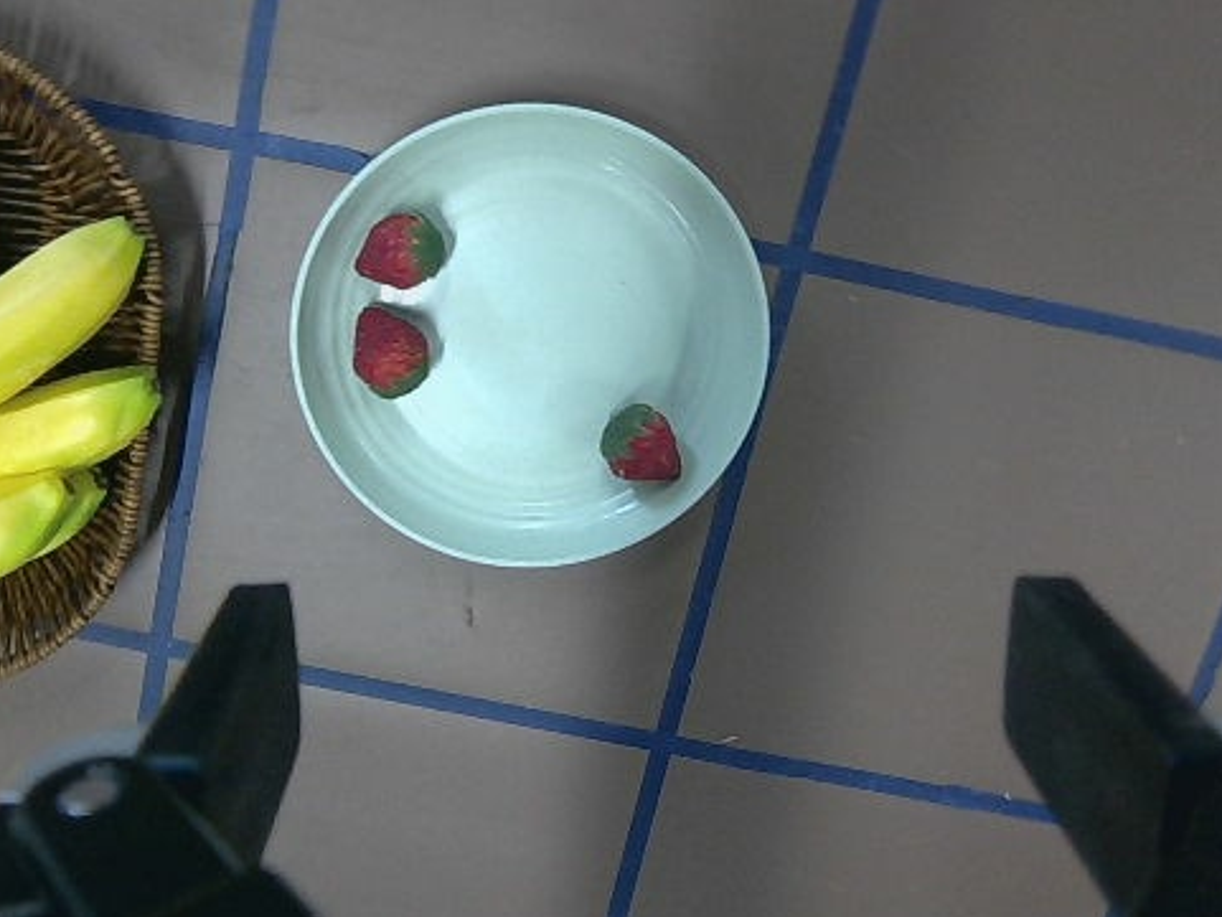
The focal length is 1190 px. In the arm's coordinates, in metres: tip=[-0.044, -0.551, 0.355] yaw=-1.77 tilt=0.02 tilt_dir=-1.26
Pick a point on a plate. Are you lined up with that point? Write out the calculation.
Plate: pixel (598, 285)
Spot straight below the gripper: (594, 249)
Gap right in the picture ≈ 0.001 m
Gap up in the picture ≈ -0.016 m
Picture right, in the arm's axes = (cos(yaw), sin(yaw)) = (cos(-1.77), sin(-1.77)) = (-0.198, -0.980)
Picture up, in the arm's axes = (-sin(yaw), cos(yaw)) = (0.980, -0.198)
Move = gap right × picture right + gap up × picture up = 0.001 × (-0.198, -0.980) + (-0.016) × (0.980, -0.198) = (-0.016, 0.002) m
Goal = tip + move = (-0.044, -0.551) + (-0.016, 0.002) = (-0.060, -0.549) m
Length of the move = √((-0.016)² + 0.002²) = 0.016 m
Lined up (within 0.02 m)? 0.016 < 0.02, so yes
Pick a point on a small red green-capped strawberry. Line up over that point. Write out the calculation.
Small red green-capped strawberry: pixel (636, 443)
Spot straight below the gripper: (594, 249)
Gap right in the picture ≈ 0.015 m
Gap up in the picture ≈ -0.079 m
Picture right, in the arm's axes = (cos(yaw), sin(yaw)) = (cos(-1.77), sin(-1.77)) = (-0.198, -0.980)
Picture up, in the arm's axes = (-sin(yaw), cos(yaw)) = (0.980, -0.198)
Move = gap right × picture right + gap up × picture up = 0.015 × (-0.198, -0.980) + (-0.079) × (0.980, -0.198) = (-0.080, 0.001) m
Goal = tip + move = (-0.044, -0.551) + (-0.080, 0.001) = (-0.124, -0.550) m
Length of the move = √((-0.080)² + 0.001²) = 0.080 m
Lined up before moving (within 0.02 m)? 0.080 ≥ 0.02, so no
